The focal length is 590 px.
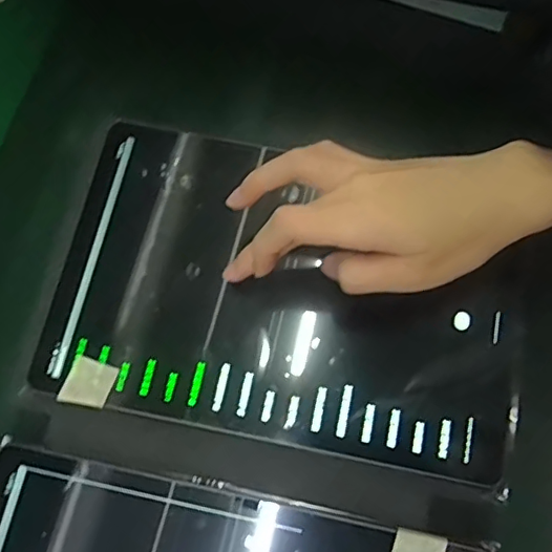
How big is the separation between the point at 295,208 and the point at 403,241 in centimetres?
5.1

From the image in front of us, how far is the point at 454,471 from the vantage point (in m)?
0.294

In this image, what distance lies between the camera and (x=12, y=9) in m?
0.454

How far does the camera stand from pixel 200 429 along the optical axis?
306 millimetres

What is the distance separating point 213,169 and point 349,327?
12.7 centimetres

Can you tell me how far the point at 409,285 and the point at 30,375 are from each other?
8.09 inches

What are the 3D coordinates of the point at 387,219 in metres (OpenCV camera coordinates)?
(0.050, -0.025, 0.261)

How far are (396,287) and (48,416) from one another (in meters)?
0.196

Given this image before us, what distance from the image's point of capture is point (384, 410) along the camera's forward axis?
30.6 centimetres

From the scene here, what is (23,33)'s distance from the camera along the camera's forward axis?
18.72 inches

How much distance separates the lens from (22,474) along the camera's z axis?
0.302m

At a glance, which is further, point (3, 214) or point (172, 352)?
point (3, 214)

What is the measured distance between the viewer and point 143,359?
1.046ft

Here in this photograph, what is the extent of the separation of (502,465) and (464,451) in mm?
22

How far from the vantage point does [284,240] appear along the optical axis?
0.272 metres

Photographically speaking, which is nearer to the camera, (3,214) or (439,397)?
(439,397)

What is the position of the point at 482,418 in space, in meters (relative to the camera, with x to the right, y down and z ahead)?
(0.108, 0.075, 0.302)

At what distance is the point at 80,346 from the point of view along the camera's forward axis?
0.322 metres

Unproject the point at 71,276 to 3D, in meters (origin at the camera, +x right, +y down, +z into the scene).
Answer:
(-0.115, 0.001, 0.336)

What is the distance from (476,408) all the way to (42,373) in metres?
0.233

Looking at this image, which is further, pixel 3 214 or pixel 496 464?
pixel 3 214
